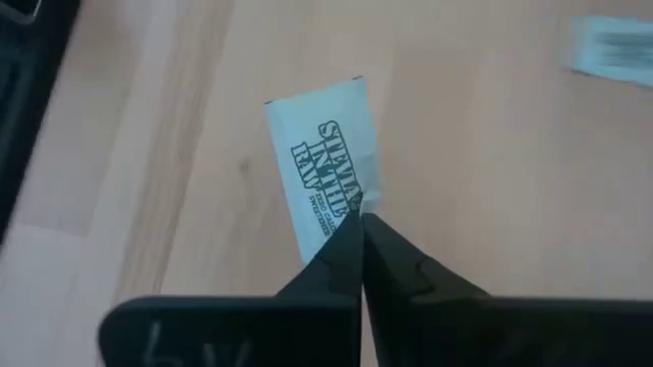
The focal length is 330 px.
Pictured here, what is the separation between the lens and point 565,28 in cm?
17.7

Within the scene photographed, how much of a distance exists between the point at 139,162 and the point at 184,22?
0.274ft

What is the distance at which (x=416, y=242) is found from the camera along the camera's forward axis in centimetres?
16.4

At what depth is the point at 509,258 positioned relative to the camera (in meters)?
0.161

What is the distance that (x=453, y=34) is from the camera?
0.590 ft

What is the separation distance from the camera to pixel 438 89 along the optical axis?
6.90 inches

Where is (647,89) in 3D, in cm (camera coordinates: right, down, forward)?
(16.7, -4.9, 17.1)

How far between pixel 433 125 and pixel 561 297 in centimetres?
10.3

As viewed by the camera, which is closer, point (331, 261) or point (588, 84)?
point (331, 261)

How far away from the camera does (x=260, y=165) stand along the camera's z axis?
0.173 meters

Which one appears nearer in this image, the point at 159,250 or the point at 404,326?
the point at 404,326

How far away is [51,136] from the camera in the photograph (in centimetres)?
18.1

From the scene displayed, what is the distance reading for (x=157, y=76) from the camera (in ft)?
0.602

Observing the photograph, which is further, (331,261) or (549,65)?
(549,65)

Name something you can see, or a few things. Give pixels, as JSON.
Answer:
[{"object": "Stevia packet", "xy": [325, 175]}]

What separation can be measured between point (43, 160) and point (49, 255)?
0.170ft

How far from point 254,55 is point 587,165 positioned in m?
0.184

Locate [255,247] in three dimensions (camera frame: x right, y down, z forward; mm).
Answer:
(-35, 32, 167)
